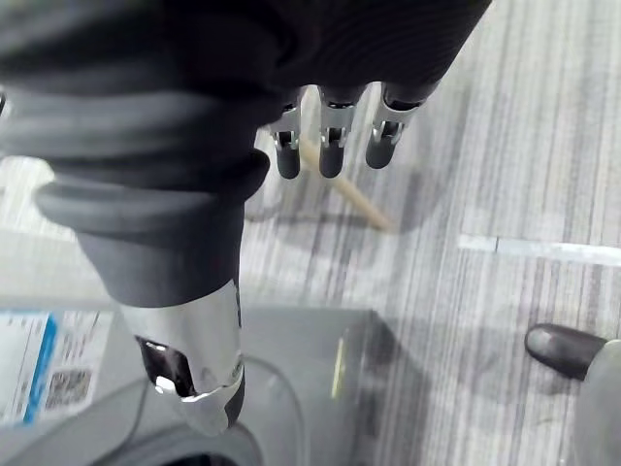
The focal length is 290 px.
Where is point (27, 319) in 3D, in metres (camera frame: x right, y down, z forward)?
(-0.173, 0.048, 0.181)

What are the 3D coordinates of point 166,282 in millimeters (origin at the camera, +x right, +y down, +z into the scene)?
(-29, 8, 62)

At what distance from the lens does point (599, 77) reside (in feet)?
1.56

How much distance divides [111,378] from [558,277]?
59.8 cm

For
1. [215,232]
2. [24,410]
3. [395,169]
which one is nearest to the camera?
[215,232]

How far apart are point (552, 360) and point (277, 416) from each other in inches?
16.41

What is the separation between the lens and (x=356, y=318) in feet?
1.90

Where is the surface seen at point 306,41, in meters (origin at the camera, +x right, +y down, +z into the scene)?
(0.000, -0.035, 0.050)

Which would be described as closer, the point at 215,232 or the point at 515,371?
the point at 215,232

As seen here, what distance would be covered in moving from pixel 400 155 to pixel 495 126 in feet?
0.57

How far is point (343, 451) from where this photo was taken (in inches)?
22.57

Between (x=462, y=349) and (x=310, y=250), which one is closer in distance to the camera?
(x=462, y=349)

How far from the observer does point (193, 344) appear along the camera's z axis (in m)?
0.07

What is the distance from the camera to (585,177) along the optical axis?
1.515 feet

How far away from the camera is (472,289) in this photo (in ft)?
1.69

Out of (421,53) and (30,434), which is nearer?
(421,53)

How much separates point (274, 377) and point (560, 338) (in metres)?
0.43

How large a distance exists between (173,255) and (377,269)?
1.913 feet

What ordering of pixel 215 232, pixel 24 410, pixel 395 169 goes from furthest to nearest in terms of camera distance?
pixel 395 169
pixel 24 410
pixel 215 232

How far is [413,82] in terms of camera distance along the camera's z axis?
2.99 inches

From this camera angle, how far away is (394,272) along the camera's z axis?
1.942 ft

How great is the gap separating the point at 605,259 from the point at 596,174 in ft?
0.45

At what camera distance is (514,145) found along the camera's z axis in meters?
0.52
